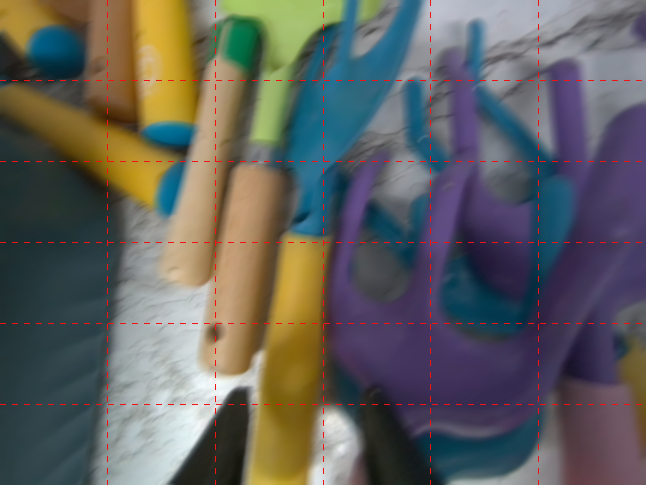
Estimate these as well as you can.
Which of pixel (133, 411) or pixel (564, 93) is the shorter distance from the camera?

pixel (564, 93)

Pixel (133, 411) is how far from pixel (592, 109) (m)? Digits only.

0.241

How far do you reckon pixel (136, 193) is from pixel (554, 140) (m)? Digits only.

0.167

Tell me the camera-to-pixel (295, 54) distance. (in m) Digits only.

0.126

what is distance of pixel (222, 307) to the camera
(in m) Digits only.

0.116

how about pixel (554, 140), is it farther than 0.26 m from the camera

No

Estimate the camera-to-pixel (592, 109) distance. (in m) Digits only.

0.127

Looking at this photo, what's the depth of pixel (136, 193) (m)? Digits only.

0.122

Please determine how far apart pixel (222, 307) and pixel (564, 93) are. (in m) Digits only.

0.149

